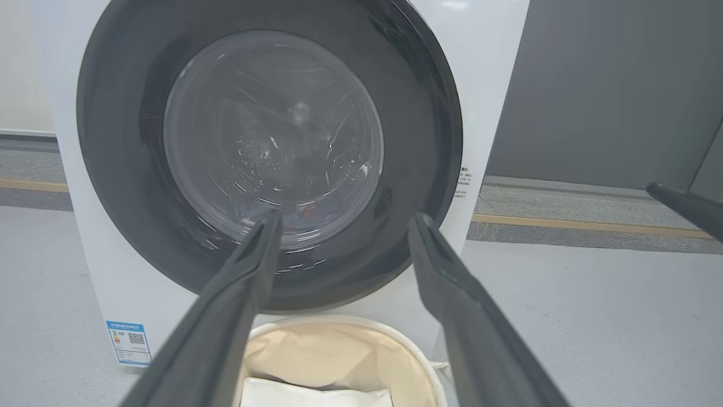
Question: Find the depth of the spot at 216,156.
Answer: Somewhere near 0.502 m.

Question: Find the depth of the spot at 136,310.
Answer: Somewhere near 0.577 m.

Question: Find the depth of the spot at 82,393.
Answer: Somewhere near 0.609 m.

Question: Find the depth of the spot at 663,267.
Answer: Somewhere near 1.308 m.

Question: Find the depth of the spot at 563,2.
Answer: Somewhere near 1.374 m.

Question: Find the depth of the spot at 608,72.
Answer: Somewhere near 1.489 m.

